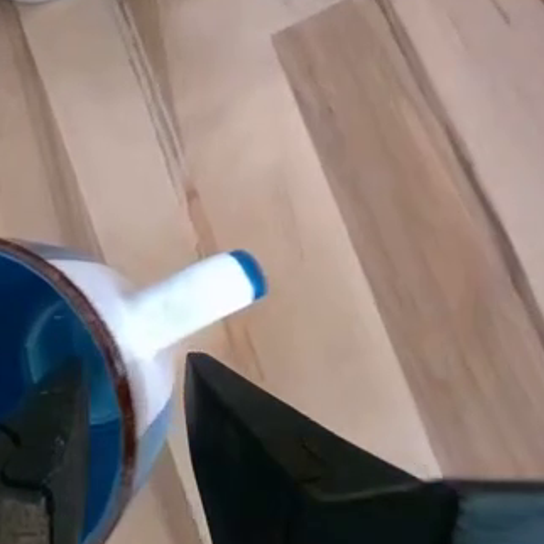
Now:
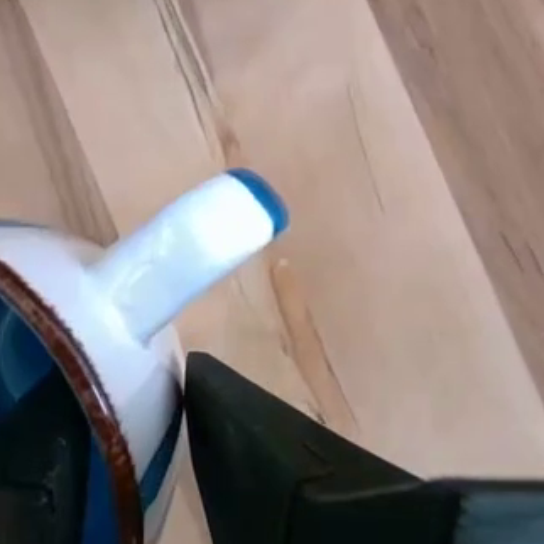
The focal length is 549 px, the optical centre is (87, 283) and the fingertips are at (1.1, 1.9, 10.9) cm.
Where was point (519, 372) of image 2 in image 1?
[399, 381]
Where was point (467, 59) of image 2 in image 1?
[365, 150]
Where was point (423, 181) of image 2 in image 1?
[333, 238]
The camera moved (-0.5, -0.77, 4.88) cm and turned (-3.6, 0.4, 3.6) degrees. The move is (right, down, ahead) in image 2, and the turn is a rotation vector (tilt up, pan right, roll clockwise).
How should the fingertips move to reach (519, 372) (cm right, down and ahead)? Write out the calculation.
In image 1: (399, 381)
Lens distortion: small
With the camera's turn undone = (399, 381) rotated by (3.6, -0.4, -3.6) degrees = (396, 326)
Parallax in x = 396 − 519 = -123 px
Pixels from centre = 396 − 87 = 309 px
Depth = (focal length × move right − pixels from centre × move ahead) / parallax = (549 × (-0.5) − 309 × 4.88) / (-123) = (-274.5 − 1507.92) / (-123) = -1782.42 / (-123) = 14.5 cm
Right of the camera ≈ 11.6 cm
Down from the camera ≈ 2.4 cm
Offset = (right, down, depth) − fingertips = (11.6, 2.4, 14.5) − (1.1, 1.9, 10.9) = (10.5, 0.5, 3.6) cm
If I closed now, would that point be between the fingertips? no
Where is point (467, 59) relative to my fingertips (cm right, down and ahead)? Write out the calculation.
In image 1: (365, 150)
Lens distortion: small
With the camera's turn undone = (365, 150) rotated by (3.6, -0.4, -3.6) degrees = (355, 96)
Parallax in x = 355 − 467 = -112 px
Pixels from centre = 355 − 87 = 268 px
Depth = (focal length × move right − pixels from centre × move ahead) / parallax = (549 × (-0.5) − 268 × 4.88) / (-112) = (-274.5 − 1307.84) / (-112) = -1582.34 / (-112) = 14.1 cm
Right of the camera = (x − centre x) × depth / focal length = (467 − 87) × 14.1 / 549 = 9.8 cm
Down from the camera = (y − centre y) × depth / focal length = (59 − 283) × 14.1 / 549 = -5.8 cm
Offset = (right, down, depth) − fingertips = (9.8, -5.8, 14.1) − (1.1, 1.9, 10.9) = (8.7, -7.7, 3.2) cm
If I closed now, would that point be between the fingertips? no
